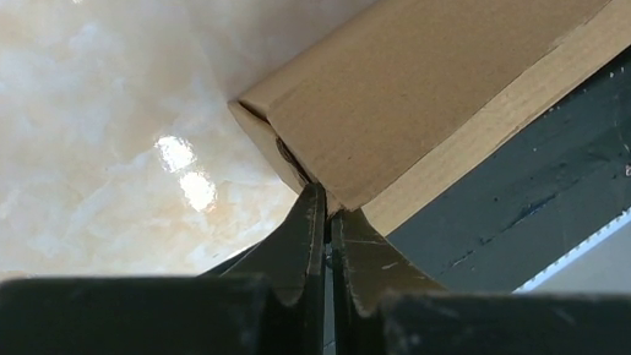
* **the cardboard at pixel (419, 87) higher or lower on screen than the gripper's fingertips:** higher
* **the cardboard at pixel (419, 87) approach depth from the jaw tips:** 2.2 centimetres
